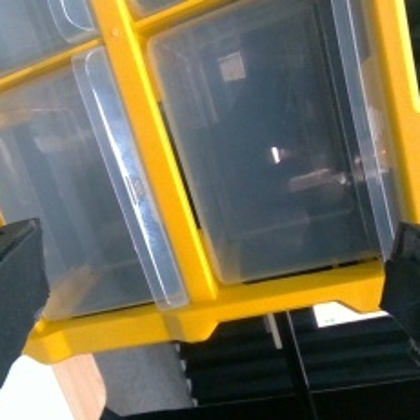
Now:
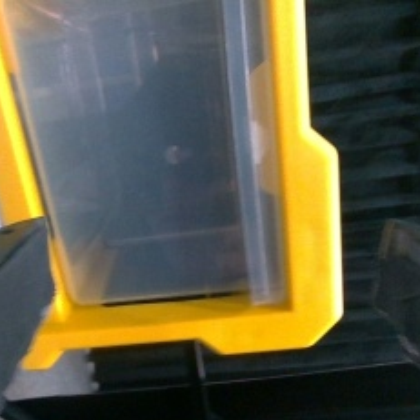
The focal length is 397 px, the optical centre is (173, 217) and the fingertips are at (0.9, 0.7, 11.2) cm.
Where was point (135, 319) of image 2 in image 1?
[275, 290]
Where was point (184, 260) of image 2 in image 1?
[307, 241]
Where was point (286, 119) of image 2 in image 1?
[399, 99]
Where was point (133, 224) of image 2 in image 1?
[252, 218]
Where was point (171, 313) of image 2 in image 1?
[307, 282]
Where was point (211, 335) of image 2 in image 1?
[349, 297]
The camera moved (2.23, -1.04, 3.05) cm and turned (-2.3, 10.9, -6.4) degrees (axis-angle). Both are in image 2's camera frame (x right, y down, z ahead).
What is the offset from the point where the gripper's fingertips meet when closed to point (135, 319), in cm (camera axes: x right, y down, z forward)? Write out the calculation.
In image 1: (275, 290)
Lens distortion: small
Without the rotation = (275, 290) rotated by (2.3, -10.9, 6.4) degrees = (190, 278)
Disparity in x = 190 − 135 = 55 px
Pixels from centre = 190 − 173 = 17 px
Depth = (focal length × move right − pixels from centre × move ahead) ÷ disparity = (397 × 2.23 − 17 × 3.05) ÷ 55 = (885.31 − 51.85) ÷ 55 = 833.46 ÷ 55 = 15.2 cm
Right of the camera = (x − centre x) × depth ÷ focal length = (135 − 173) × 15.2 ÷ 397 = -1.5 cm
Down from the camera = (y − centre y) × depth ÷ focal length = (319 − 217) × 15.2 ÷ 397 = 3.9 cm
Offset = (right, down, depth) − fingertips = (-1.5, 3.9, 15.2) − (0.9, 0.7, 11.2) = (-2.4, 3.2, 4.0) cm
If I closed now, would that point be between the fingertips? no
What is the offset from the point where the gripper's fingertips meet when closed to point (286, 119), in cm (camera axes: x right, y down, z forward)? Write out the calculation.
In image 1: (399, 99)
Lens distortion: small, but the shift is too small to rely on once the turn is undone
Depth ≈ 11.7 cm
Right of the camera = (x − centre x) × depth ÷ focal length = (286 − 173) × 11.7 ÷ 397 = 3.3 cm
Down from the camera = (y − centre y) × depth ÷ focal length = (119 − 217) × 11.7 ÷ 397 = -2.9 cm
Offset = (right, down, depth) − fingertips = (3.3, -2.9, 11.7) − (0.9, 0.7, 11.2) = (2.4, -3.6, 0.5) cm
If I closed now, would that point be between the fingertips? no
